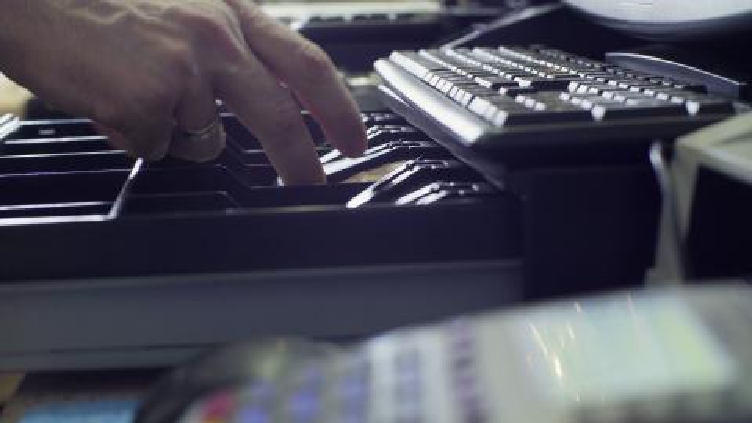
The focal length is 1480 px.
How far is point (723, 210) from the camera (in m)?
0.960
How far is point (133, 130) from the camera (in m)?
1.104
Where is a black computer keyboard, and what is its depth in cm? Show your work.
Position in the image: (545, 99)
Edges: (386, 83), (743, 108)
Size in pixels = sqrt((743 - 386)^2 + (108 - 83)^2) = 358 px
Physical size: about 26.0 cm
Distance = focal length * physical size / size in pixels = 1480 * 26.0 / 358 = 107.5 cm
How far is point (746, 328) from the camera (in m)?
0.764
